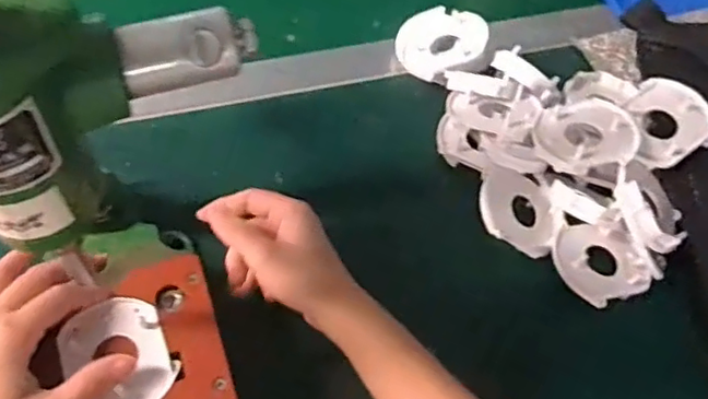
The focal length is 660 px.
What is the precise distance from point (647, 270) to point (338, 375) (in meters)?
0.23

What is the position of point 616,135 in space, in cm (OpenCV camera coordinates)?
(18.5, -4.5, 48.5)

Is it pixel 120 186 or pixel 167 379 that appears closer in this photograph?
pixel 167 379

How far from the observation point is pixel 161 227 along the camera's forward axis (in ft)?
1.50

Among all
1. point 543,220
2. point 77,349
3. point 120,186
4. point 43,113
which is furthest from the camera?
point 543,220

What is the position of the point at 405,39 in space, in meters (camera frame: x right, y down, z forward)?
(0.043, -0.135, 0.571)

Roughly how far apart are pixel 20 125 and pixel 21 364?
6.65 inches

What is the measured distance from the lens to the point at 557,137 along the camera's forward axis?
1.607ft

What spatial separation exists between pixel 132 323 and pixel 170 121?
217 mm

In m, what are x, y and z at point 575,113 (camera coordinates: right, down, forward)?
(0.160, -0.062, 0.499)

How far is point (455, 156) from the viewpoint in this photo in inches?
20.50

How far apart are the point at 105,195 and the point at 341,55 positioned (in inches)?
10.23

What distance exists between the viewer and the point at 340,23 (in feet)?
4.00

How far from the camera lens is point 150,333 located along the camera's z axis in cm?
36.3

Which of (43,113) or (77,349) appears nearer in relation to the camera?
(43,113)

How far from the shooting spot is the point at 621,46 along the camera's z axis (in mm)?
595

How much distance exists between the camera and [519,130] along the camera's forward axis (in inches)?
19.94

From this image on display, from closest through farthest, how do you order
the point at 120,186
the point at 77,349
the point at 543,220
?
the point at 77,349, the point at 120,186, the point at 543,220

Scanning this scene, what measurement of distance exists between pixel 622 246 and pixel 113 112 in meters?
0.38

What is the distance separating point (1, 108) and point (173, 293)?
8.19 inches

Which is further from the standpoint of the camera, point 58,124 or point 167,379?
point 167,379

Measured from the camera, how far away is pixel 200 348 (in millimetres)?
364

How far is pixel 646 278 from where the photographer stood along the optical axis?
1.567 ft
